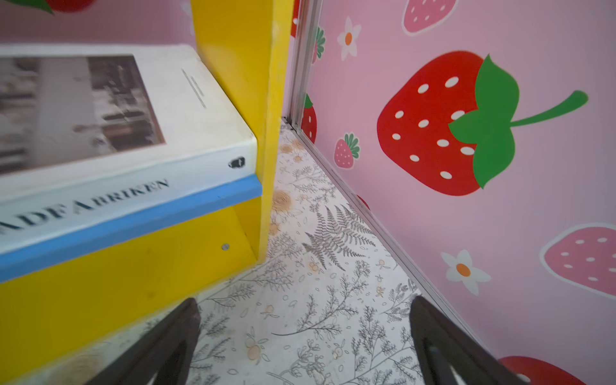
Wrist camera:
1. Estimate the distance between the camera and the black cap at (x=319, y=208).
I can't answer that: there isn't a black cap in the photo.
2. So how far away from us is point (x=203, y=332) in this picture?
Close to 9.1 inches.
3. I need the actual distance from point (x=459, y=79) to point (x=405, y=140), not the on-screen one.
Estimated: 3.9 inches.
